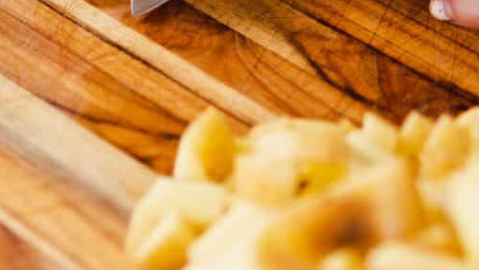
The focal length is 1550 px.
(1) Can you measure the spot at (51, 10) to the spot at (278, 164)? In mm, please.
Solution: 88
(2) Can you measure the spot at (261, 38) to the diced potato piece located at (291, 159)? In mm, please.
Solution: 66
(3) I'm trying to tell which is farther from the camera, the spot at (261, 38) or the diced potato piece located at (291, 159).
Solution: spot at (261, 38)
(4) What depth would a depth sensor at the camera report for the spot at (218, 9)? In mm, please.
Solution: 386
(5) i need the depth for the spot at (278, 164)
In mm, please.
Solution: 316
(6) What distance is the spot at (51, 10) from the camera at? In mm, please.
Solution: 382
